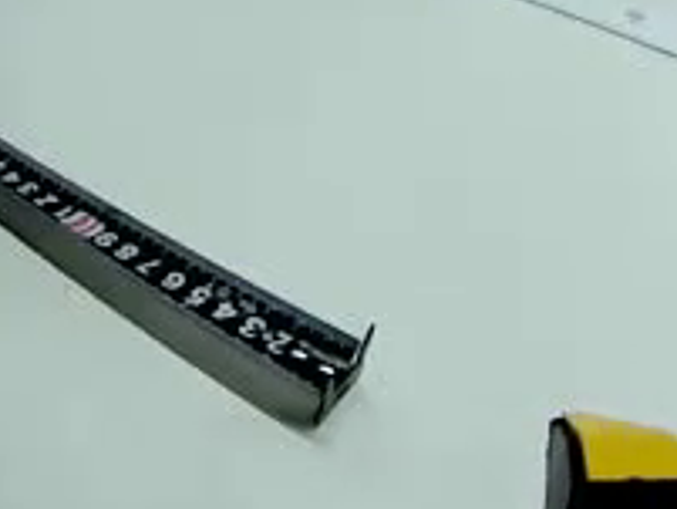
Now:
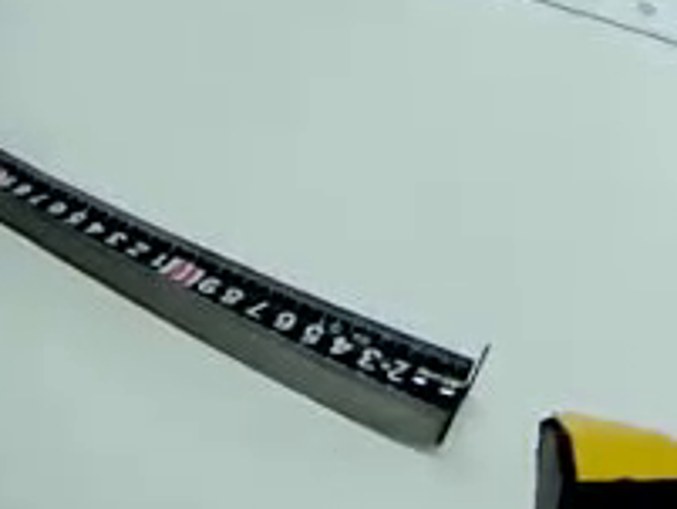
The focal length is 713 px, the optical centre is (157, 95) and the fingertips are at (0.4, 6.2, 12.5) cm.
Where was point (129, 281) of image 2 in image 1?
[35, 231]
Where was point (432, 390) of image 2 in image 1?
[311, 367]
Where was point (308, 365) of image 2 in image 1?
[188, 327]
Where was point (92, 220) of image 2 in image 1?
[10, 170]
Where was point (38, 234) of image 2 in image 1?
out of view
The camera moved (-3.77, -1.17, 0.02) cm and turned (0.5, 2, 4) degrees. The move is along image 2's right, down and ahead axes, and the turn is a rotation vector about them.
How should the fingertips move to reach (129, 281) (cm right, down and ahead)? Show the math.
Same point in image 1: (35, 231)
Lens distortion: small
Corrected for the turn = (35, 231) rotated by (-0.5, -2, -4) degrees = (19, 247)
Disparity in x = 19 - 129 = -110 px
Pixels from centre = 19 - 157 = -138 px
Depth = (focal length · move right - pixels from centre · move ahead) / disparity = (713 · (-3.77) - (-138) · 0.02) / (-110) = (-2688.01 - (-2.76)) / (-110) = -2685.25 / (-110) = 24.4 cm
Right of the camera = (x - centre x) · depth / focal length = (129 - 157) · 24.4 / 713 = -1.0 cm
Down from the camera = (y - centre y) · depth / focal length = (281 - 95) · 24.4 / 713 = 6.4 cm
Offset = (right, down, depth) - fingertips = (-1.0, 6.4, 24.4) - (0.4, 6.2, 12.5) = (-1.4, 0.2, 11.9) cm
Would the fingertips close on that exact spot? no
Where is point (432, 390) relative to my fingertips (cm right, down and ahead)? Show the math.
Same point in image 1: (311, 367)
Lens distortion: too large to triangulate
Depth ≈ 18.4 cm
Right of the camera ≈ 8.0 cm
Down from the camera ≈ 8.6 cm
Offset = (right, down, depth) - fingertips = (8.0, 8.6, 18.4) - (0.4, 6.2, 12.5) = (7.6, 2.4, 5.9) cm
Would the fingertips close on that exact spot? no
